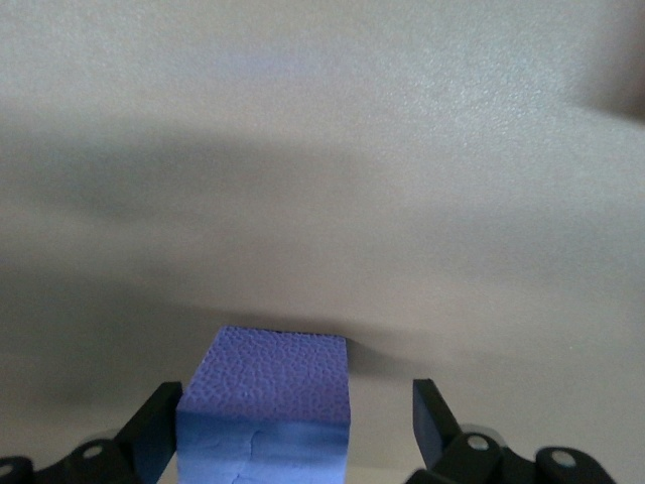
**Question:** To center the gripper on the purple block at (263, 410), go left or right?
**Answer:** Hmm, left.

